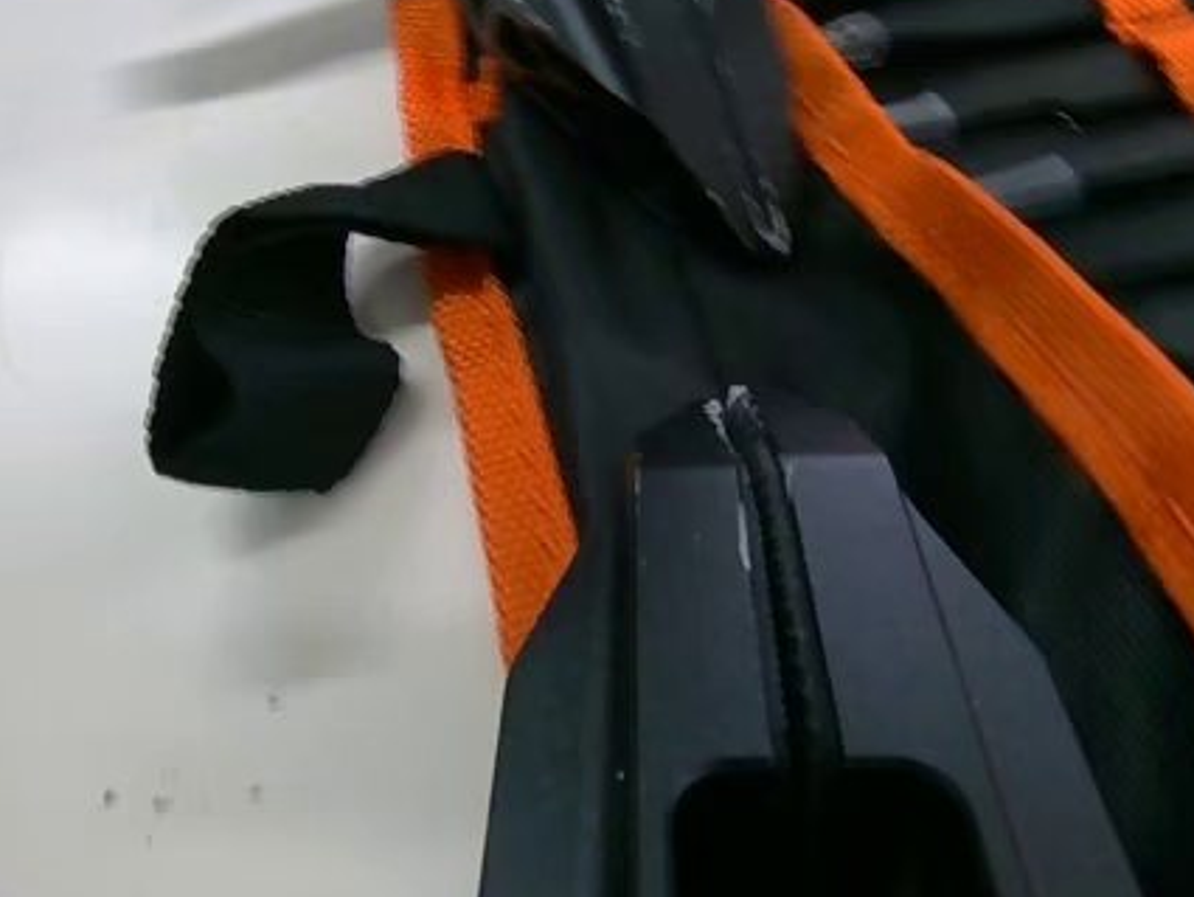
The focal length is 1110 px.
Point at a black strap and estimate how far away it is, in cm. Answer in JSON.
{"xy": [276, 392], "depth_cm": 10.4}
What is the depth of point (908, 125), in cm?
12.6
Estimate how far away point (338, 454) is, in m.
0.108
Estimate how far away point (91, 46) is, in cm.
16.0
